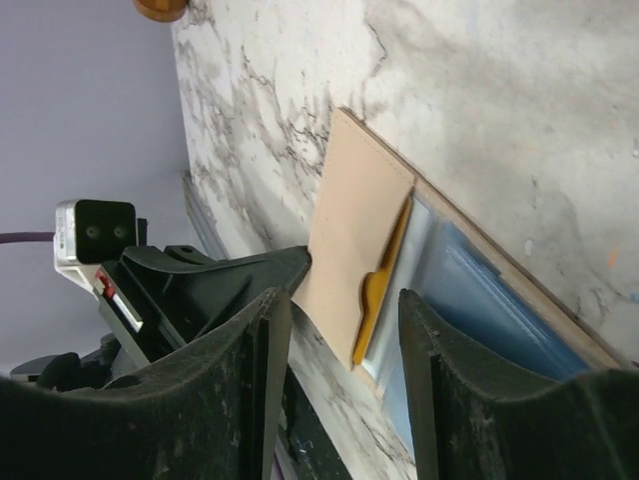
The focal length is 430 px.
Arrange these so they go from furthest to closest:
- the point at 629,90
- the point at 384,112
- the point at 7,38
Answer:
the point at 7,38, the point at 384,112, the point at 629,90

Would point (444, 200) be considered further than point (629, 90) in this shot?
Yes

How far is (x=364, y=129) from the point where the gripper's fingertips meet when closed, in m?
0.064

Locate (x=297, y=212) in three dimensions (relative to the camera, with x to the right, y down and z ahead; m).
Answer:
(-0.012, -0.016, 0.252)

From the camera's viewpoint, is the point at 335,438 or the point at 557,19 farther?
the point at 335,438

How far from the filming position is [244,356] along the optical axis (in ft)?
0.318

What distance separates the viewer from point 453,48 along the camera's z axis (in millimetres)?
114

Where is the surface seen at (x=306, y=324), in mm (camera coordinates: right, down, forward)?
(-8, 55, 285)

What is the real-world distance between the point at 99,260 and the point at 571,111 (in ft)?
0.922

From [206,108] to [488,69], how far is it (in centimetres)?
33.7

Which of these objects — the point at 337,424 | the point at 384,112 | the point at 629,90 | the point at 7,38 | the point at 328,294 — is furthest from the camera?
the point at 7,38

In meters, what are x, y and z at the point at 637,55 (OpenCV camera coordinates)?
(0.058, -0.034, 0.074)

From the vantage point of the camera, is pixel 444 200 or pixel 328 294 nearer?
pixel 444 200

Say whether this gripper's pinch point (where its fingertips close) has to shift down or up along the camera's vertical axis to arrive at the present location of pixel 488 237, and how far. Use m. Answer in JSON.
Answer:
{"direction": "up", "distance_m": 0.021}

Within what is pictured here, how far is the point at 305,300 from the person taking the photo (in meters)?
0.232

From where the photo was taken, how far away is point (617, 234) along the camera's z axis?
0.084 m

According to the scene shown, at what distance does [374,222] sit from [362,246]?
0.047ft

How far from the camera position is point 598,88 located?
3.21 inches

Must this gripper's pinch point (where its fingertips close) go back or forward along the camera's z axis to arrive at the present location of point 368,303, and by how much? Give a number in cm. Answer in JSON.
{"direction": "forward", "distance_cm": 3.3}

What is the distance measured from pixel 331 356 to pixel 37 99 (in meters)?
0.457

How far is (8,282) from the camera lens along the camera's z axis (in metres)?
0.594

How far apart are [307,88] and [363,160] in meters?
0.058

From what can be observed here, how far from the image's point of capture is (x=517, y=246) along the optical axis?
10.9cm

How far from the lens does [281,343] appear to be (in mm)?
140

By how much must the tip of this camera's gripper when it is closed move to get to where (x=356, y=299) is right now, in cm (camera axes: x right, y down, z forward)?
(0.8, 0.6, 3.7)

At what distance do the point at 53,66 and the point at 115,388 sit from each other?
0.533m

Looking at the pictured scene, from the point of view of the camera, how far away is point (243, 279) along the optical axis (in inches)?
9.30
